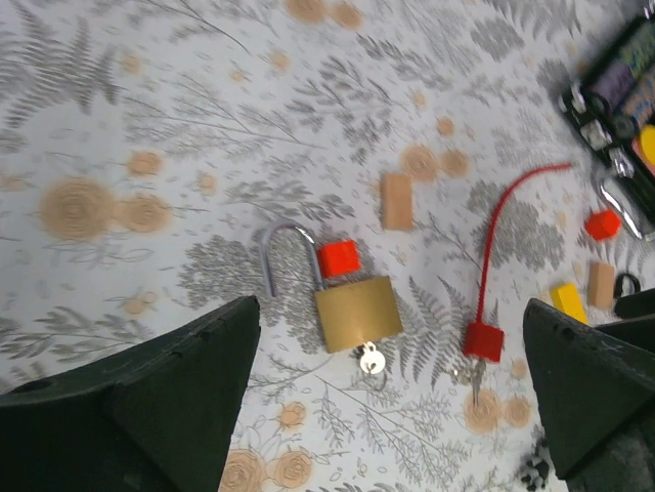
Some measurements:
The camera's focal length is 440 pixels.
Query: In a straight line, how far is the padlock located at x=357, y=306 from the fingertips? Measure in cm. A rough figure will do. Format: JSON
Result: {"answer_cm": 21}
